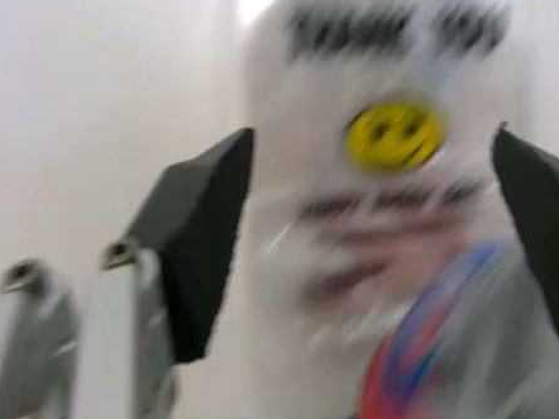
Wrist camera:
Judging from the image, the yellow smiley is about 112 mm long.
